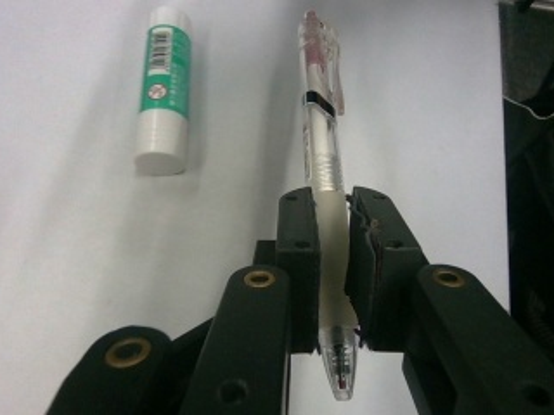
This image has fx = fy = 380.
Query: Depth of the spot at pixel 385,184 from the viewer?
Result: About 19.9 cm.
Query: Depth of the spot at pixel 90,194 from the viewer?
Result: About 20.7 cm.
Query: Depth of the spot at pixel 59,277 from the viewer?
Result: About 19.1 cm.
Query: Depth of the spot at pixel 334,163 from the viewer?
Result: About 10.1 cm.
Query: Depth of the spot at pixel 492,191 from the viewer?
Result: About 19.4 cm.
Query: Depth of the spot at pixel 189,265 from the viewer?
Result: About 19.0 cm.
